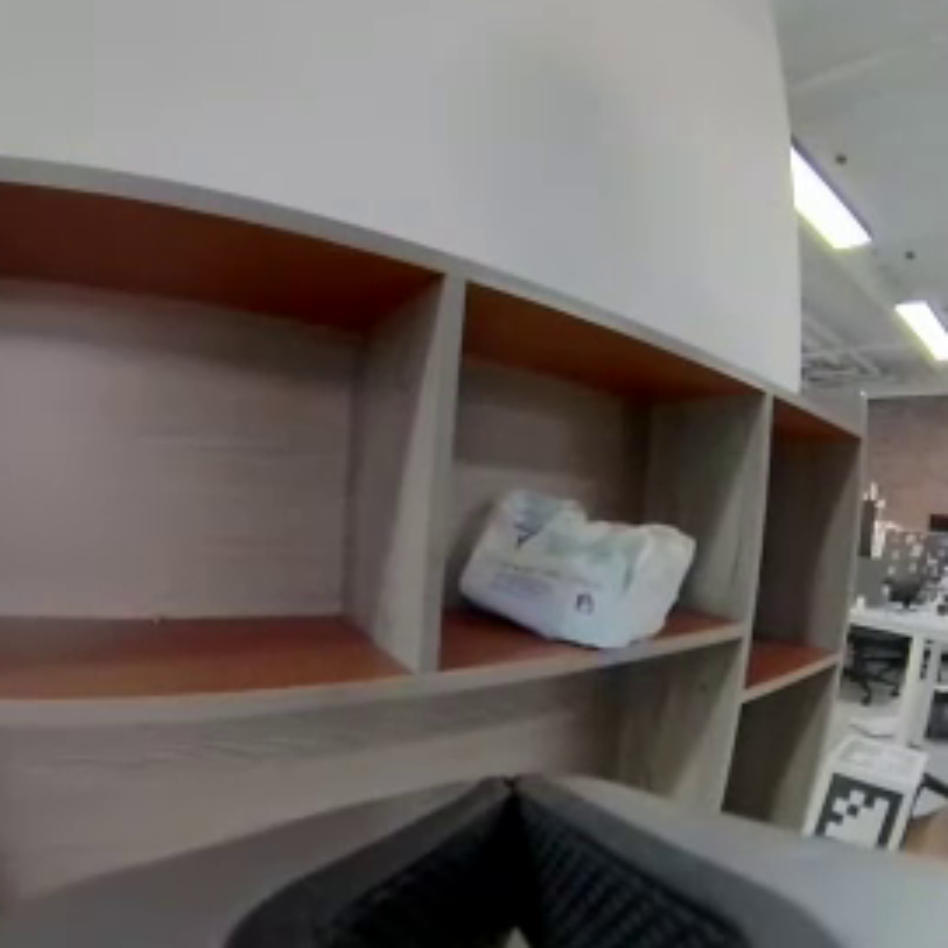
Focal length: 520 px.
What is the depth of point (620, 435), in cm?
50.0
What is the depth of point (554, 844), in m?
0.092
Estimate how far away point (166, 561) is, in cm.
29.4
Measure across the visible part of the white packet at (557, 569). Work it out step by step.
Physical size ≈ 15.3 cm
Edges: (473, 548), (677, 599)
Apparent size = √((677 - 473)² + (599 - 548)²) = 210 px
